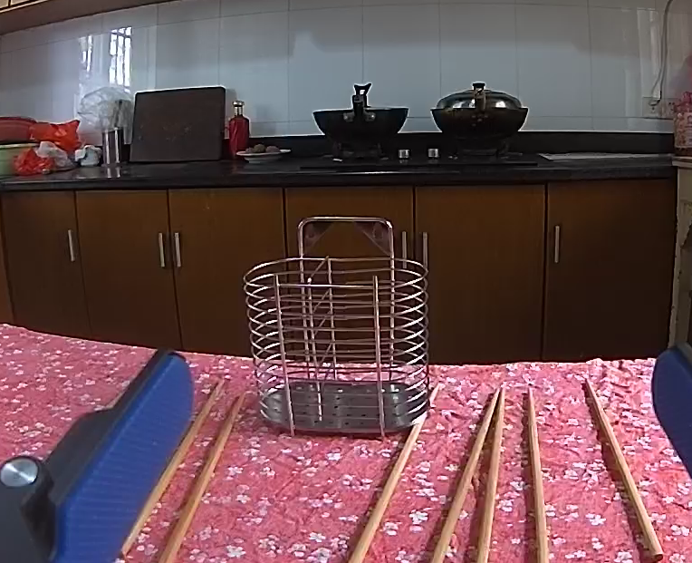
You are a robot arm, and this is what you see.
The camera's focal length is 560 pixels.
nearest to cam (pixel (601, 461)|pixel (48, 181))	pixel (601, 461)
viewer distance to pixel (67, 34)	2.2 m
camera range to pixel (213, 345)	1.7 m
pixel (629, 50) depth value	1.8 m
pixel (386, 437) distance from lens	0.4 m
